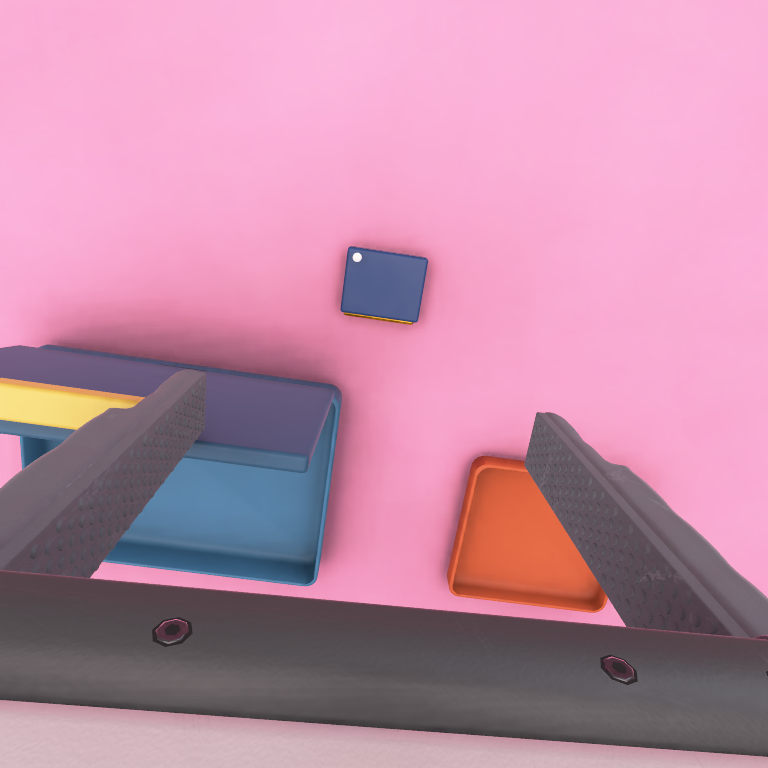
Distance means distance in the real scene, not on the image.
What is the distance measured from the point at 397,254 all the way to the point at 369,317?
4.9cm

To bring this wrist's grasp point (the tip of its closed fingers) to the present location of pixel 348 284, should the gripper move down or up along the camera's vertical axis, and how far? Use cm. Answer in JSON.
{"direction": "up", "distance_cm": 8.1}

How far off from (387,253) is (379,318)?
4.6 cm

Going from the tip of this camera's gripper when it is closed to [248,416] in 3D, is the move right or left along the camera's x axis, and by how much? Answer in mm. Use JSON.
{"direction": "left", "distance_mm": 60}

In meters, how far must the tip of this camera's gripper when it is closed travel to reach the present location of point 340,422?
0.192

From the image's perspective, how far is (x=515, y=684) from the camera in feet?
0.215

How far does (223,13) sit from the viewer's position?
31.5cm

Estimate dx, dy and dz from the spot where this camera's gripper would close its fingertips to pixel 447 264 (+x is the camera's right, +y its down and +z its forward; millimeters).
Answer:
(49, -97, 153)

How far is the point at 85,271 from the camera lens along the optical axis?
1.187 ft

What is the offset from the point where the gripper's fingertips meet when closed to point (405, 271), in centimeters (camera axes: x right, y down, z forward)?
(1.9, -8.9, 14.1)

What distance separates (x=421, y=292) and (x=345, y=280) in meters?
0.052

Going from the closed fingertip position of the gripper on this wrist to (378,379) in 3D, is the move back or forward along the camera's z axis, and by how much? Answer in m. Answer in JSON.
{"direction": "forward", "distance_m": 0.179}

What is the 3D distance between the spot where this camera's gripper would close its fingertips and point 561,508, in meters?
0.077

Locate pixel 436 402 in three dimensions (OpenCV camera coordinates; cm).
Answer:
(3.9, 1.4, 39.3)

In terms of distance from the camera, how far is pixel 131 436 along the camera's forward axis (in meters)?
0.140

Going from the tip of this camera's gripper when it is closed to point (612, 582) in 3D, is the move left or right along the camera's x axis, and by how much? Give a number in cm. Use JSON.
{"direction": "right", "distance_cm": 6.5}

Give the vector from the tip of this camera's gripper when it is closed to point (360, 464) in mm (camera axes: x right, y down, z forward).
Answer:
(-13, 48, 201)

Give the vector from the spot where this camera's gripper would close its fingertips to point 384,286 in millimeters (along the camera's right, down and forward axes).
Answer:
(5, -80, 144)

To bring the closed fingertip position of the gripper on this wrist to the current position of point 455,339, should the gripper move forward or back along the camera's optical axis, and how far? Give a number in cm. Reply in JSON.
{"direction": "forward", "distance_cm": 17.0}

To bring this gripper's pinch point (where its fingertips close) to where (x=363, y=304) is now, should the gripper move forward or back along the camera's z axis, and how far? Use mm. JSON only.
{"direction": "forward", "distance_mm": 148}
